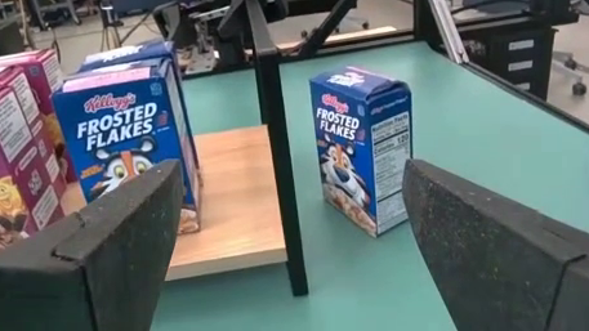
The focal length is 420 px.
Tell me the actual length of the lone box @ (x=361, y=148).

13.3 cm

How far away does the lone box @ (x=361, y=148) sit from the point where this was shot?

32.0 cm

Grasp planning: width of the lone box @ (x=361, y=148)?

8.1 cm

